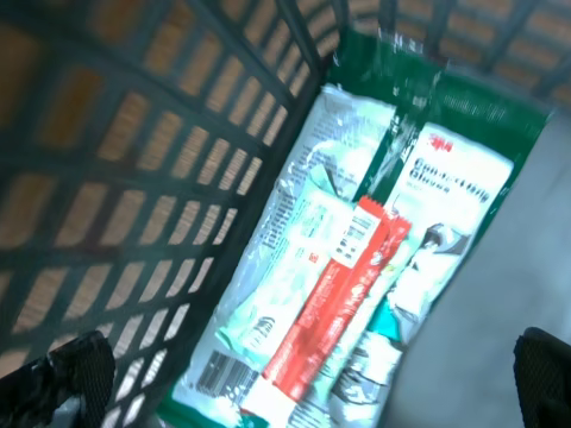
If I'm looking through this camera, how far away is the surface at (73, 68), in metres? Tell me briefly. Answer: The estimated depth of the surface at (73, 68) from the camera is 0.115 metres.
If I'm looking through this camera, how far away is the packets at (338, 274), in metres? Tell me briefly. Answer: The estimated depth of the packets at (338, 274) from the camera is 0.215 metres.
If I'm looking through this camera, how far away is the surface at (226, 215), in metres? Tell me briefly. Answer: The estimated depth of the surface at (226, 215) from the camera is 0.241 metres.
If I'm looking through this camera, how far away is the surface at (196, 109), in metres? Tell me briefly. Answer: The estimated depth of the surface at (196, 109) from the camera is 0.170 metres.
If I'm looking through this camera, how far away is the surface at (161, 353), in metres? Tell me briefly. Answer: The estimated depth of the surface at (161, 353) from the camera is 0.258 metres.
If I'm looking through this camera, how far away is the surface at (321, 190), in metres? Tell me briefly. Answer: The estimated depth of the surface at (321, 190) from the camera is 0.228 metres.
